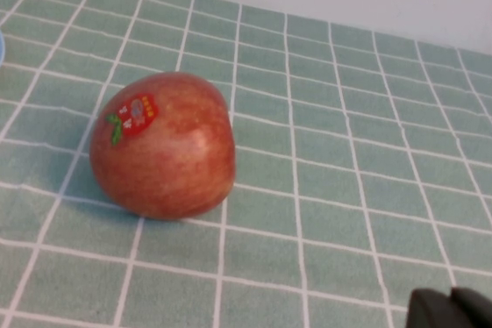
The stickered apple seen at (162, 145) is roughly 0.082 meters across.
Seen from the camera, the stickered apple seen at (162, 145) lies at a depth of 0.280 meters.
